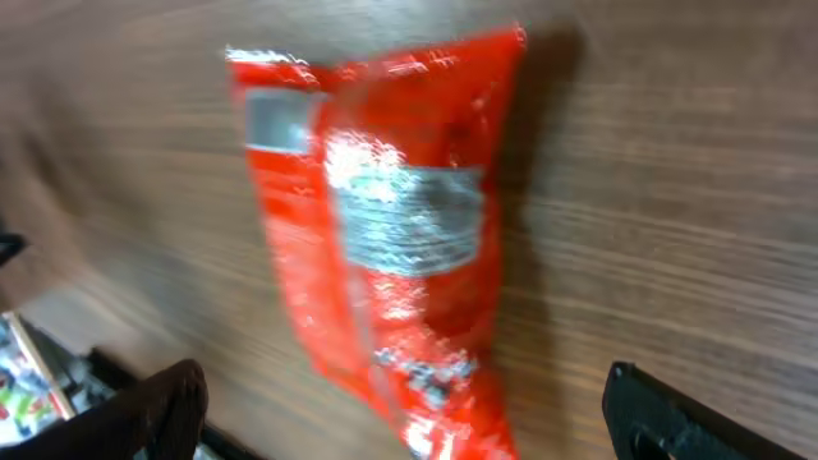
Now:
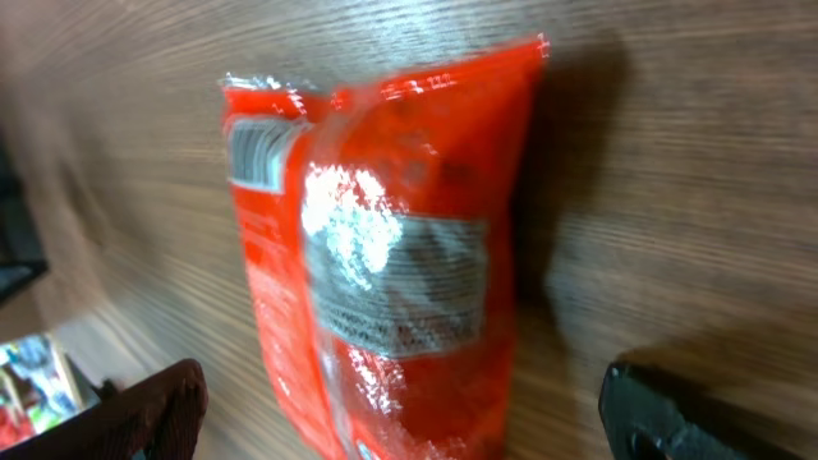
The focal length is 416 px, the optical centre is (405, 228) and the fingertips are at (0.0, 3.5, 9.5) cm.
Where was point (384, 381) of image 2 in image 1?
[406, 294]
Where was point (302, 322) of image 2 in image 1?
[326, 261]
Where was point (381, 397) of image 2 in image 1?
[403, 306]
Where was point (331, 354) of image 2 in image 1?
[357, 281]
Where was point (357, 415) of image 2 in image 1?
[381, 326]
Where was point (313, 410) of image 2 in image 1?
[334, 334]
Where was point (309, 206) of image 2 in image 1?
[334, 164]
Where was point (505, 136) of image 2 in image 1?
[494, 104]
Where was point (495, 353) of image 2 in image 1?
[486, 269]
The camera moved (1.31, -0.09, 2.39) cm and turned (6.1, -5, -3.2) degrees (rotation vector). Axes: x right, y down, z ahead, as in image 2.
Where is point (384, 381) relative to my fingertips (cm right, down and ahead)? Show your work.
In image 1: (406, 294)
Lens distortion: small
With the camera's turn undone = (406, 294) rotated by (-6.1, 5, 3.2) degrees = (438, 342)
Disparity in x = 438 − 384 = 54 px
Pixels from centre = 438 − 405 = 33 px
Depth = (focal length × move right − pixels from centre × move ahead) / disparity = (416 × 1.31 − 33 × 2.39) / 54 = (544.96 − 78.87) / 54 = 466.09 / 54 = 8.6 cm
Right of the camera = (x − centre x) × depth / focal length = (384 − 405) × 8.6 / 416 = -0.4 cm
Down from the camera = (y − centre y) × depth / focal length = (381 − 228) × 8.6 / 416 = 3.2 cm
From the fingertips = (right, down, depth) − fingertips = (-0.4, 3.2, 8.6) − (0.0, 3.5, 9.5) = (-0.4, -0.3, -0.9) cm
Between the fingers? yes
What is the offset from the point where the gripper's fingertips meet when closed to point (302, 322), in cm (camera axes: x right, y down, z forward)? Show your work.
In image 1: (326, 261)
Lens distortion: small
With the camera's turn undone = (326, 261) rotated by (-6.1, 5, 3.2) degrees = (359, 302)
Disparity in x = 359 − 302 = 57 px
Pixels from centre = 359 − 405 = -46 px
Depth = (focal length × move right − pixels from centre × move ahead) / disparity = (416 × 1.31 − (-46) × 2.39) / 57 = (544.96 − (-109.94)) / 57 = 654.9 / 57 = 11.5 cm
Right of the camera = (x − centre x) × depth / focal length = (302 − 405) × 11.5 / 416 = -2.8 cm
Down from the camera = (y − centre y) × depth / focal length = (322 − 228) × 11.5 / 416 = 2.6 cm
From the fingertips = (right, down, depth) − fingertips = (-2.8, 2.6, 11.5) − (0.0, 3.5, 9.5) = (-2.8, -0.9, 2.0) cm
Between the fingers? no
